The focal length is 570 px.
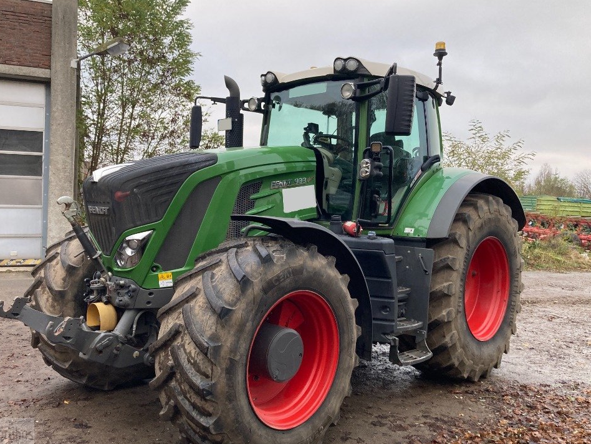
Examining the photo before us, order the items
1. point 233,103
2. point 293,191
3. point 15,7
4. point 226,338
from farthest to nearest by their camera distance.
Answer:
point 15,7 → point 233,103 → point 293,191 → point 226,338

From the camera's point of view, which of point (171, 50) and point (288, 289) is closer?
point (288, 289)

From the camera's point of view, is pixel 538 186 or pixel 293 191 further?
pixel 538 186

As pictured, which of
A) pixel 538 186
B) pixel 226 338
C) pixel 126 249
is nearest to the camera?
pixel 226 338

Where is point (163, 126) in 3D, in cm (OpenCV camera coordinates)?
(-317, -230, 1359)

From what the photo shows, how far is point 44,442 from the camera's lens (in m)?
3.44

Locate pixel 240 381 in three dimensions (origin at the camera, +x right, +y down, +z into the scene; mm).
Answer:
(-280, 820, 2914)

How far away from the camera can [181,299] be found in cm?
297

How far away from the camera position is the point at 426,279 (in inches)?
173

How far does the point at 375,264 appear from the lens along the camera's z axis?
415 centimetres

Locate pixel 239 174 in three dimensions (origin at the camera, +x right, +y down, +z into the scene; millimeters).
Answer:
(-368, -314, 3736)

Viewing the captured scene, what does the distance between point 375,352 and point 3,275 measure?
309 inches

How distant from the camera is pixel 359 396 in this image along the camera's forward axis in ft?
14.7

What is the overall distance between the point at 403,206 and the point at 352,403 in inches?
63.6

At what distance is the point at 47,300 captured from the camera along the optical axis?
12.8ft

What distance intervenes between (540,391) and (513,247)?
1.31 m

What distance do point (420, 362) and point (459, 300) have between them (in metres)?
0.60

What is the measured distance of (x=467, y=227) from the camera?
470 centimetres

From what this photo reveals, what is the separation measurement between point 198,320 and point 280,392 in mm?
958

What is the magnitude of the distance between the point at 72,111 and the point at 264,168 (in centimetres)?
942

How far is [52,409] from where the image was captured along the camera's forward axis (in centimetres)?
398

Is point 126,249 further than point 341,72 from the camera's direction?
No

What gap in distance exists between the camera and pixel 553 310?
28.9 feet
